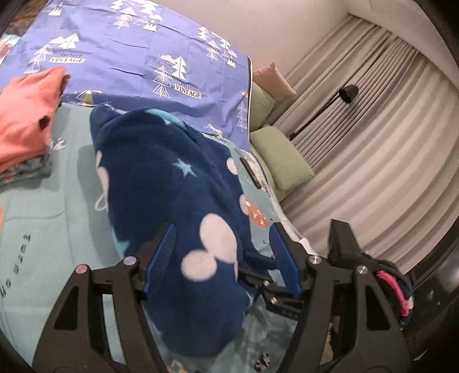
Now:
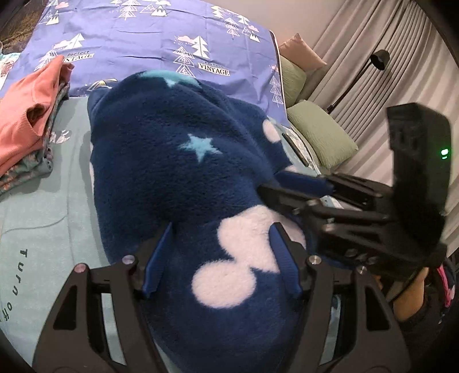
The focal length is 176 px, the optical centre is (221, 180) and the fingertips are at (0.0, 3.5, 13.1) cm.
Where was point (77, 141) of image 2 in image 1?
[73, 149]
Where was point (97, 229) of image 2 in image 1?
[94, 224]
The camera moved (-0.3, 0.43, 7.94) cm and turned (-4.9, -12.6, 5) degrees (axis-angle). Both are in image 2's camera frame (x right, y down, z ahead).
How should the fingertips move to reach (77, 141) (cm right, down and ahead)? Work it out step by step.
In image 1: (73, 149)
Lens distortion: too large to triangulate
Depth ≈ 18.4 cm
Right of the camera ≈ -20.5 cm
Down from the camera ≈ -5.6 cm
Offset = (right, down, depth) - fingertips = (-20.5, -5.6, 18.4) - (0.0, 3.5, 13.1) = (-20.5, -9.1, 5.3) cm
Between the fingers? no
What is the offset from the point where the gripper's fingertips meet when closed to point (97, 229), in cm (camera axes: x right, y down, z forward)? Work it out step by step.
In image 1: (94, 224)
Lens distortion: too large to triangulate
Depth ≈ 14.0 cm
Right of the camera ≈ -12.5 cm
Down from the camera ≈ 4.9 cm
Offset = (right, down, depth) - fingertips = (-12.5, 4.9, 14.0) - (0.0, 3.5, 13.1) = (-12.5, 1.4, 0.9) cm
Between the fingers? no
